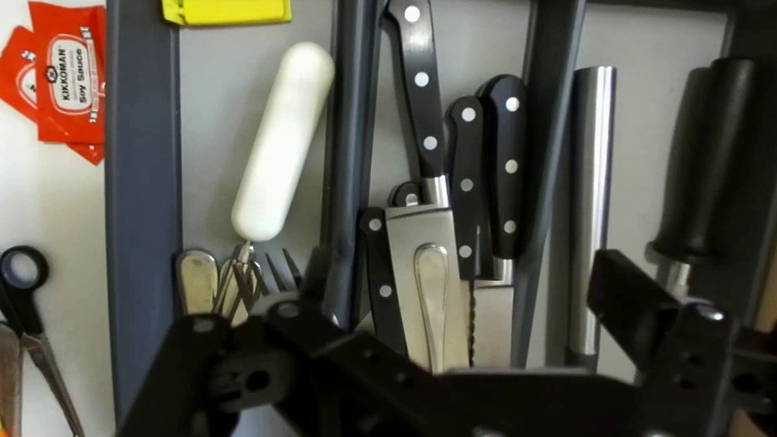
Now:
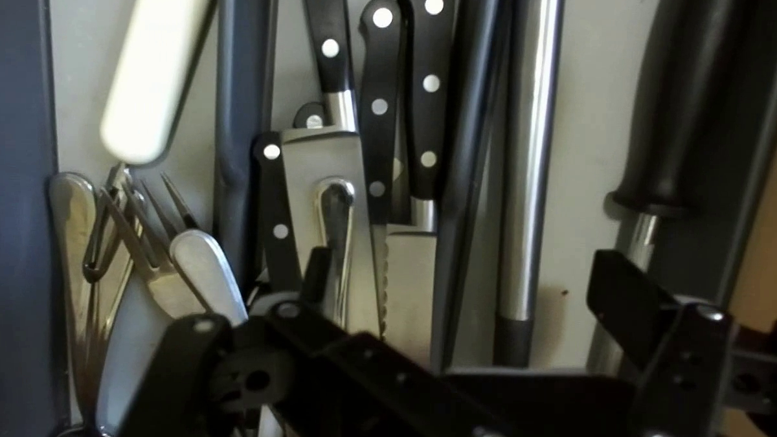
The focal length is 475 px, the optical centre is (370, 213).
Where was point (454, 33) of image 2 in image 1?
[526, 125]
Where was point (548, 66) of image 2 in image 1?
[604, 151]
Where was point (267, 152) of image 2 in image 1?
[371, 225]
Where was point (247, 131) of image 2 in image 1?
[357, 210]
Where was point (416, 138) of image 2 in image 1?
[500, 209]
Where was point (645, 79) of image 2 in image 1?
[675, 153]
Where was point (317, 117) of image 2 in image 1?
[414, 196]
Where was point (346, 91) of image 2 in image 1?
[441, 176]
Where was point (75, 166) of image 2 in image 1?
[200, 244]
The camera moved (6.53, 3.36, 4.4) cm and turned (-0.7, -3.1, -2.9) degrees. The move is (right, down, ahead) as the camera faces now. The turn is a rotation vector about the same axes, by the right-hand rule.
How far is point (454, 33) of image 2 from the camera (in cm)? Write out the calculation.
In image 1: (526, 125)
Lens distortion: small
Without the rotation = (526, 125) rotated by (0.7, 3.1, 2.9) degrees = (560, 126)
Shift in x = 560 - 454 = 106 px
Pixels from centre = 560 - 370 = 190 px
Depth = (focal length * move right - pixels from centre * move ahead) / shift = (475 * 6.53 - 190 * 4.4) / 106 = (3101.75 - 836) / 106 = 2265.75 / 106 = 21.4 cm
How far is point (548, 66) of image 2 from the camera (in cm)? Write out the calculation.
In image 1: (604, 151)
Lens distortion: small
Without the rotation = (604, 151) rotated by (0.7, 3.1, 2.9) degrees = (640, 156)
Shift in x = 640 - 548 = 92 px
Pixels from centre = 640 - 370 = 270 px
Depth = (focal length * move right - pixels from centre * move ahead) / shift = (475 * 6.53 - 270 * 4.4) / 92 = (3101.75 - 1188) / 92 = 1913.75 / 92 = 20.8 cm
